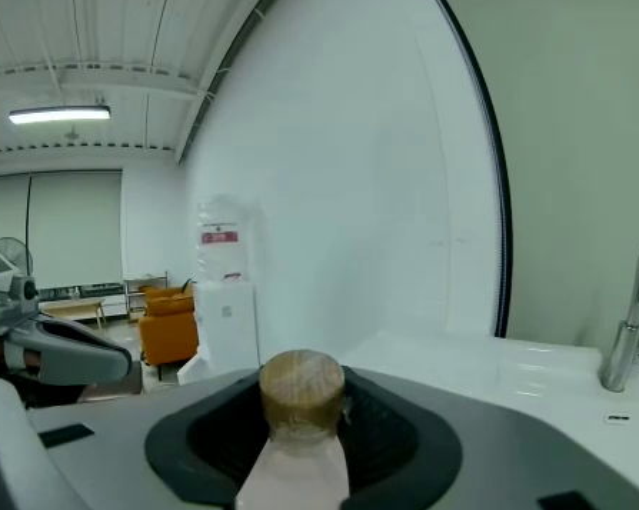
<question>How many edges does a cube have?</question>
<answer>Twelve</answer>
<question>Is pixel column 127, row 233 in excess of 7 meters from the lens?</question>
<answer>no</answer>
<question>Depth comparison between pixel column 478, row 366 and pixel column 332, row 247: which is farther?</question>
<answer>pixel column 332, row 247</answer>
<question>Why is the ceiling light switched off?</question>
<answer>The ceiling light is not off; it is lit.</answer>
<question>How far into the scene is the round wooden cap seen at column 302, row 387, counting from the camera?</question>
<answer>0.082 meters</answer>
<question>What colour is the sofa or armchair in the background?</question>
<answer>Orange-brown</answer>
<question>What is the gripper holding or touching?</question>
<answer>It appears to be holding a pale object with a round wooden top.</answer>
